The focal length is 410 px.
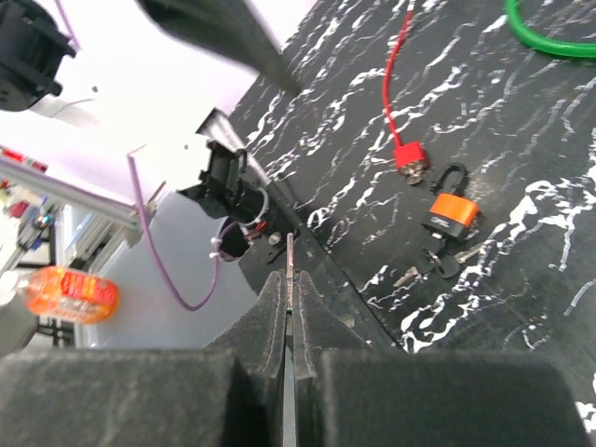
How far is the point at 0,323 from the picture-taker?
7.003 feet

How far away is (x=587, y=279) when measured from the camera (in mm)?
340

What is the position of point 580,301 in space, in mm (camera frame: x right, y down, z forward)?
(238, 65, 337)

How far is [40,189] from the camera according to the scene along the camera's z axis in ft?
2.433

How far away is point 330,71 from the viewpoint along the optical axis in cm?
66.2

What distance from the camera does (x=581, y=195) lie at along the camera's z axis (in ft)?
1.200

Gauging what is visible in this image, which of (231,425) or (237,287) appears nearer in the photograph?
(231,425)

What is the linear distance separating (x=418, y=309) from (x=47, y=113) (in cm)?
42.0

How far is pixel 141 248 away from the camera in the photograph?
0.854 m

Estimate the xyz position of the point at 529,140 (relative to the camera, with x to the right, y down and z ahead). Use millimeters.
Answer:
(238, -86, 414)

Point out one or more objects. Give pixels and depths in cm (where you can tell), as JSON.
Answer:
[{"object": "thin metal key", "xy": [289, 254]}, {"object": "padlock", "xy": [451, 212], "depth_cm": 41.6}]

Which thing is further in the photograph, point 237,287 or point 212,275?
point 212,275

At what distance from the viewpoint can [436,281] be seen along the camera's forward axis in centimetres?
42.3

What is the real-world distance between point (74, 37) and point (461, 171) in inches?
25.66

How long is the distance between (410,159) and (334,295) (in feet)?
0.613

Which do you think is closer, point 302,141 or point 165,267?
point 302,141

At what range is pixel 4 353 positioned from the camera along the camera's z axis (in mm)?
2063

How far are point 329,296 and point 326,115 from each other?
0.288 m
